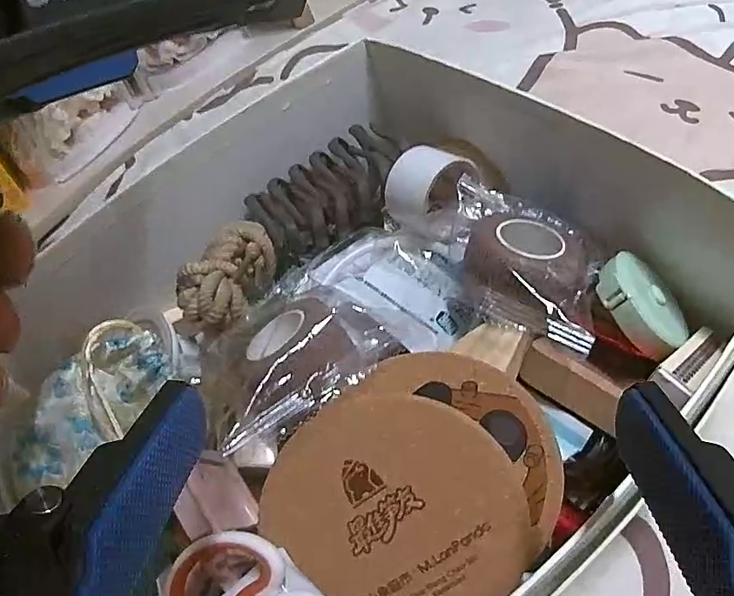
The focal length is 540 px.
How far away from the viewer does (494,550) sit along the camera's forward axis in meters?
0.159

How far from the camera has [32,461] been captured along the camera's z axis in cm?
21.1

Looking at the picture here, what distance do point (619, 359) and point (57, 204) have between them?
55.5cm

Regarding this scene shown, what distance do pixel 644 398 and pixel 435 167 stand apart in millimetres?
176

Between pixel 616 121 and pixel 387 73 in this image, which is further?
pixel 616 121

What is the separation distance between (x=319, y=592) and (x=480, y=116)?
0.229m

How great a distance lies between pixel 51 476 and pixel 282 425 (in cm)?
11.9

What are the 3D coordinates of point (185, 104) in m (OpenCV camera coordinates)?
(-0.204, -0.206, 0.542)

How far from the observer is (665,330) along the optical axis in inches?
7.42

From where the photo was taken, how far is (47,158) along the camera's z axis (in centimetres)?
53.3

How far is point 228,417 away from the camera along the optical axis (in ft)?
0.705

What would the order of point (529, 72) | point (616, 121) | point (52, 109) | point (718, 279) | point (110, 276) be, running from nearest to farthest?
point (718, 279) < point (110, 276) < point (616, 121) < point (529, 72) < point (52, 109)

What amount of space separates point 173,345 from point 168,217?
0.273 feet

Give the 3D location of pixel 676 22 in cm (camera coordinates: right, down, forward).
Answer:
(30.7, -27.0, 41.9)

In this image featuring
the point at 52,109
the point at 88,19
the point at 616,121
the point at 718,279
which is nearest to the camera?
the point at 88,19

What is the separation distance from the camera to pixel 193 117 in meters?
0.517

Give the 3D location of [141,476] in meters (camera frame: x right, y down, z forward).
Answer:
(-0.041, 0.033, 0.088)

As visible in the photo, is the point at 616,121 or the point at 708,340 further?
the point at 616,121

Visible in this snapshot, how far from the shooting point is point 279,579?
156 millimetres

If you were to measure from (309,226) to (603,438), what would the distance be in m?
0.181

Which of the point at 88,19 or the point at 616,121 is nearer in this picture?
the point at 88,19

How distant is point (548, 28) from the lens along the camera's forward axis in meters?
0.467

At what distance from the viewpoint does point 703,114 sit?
1.128 ft
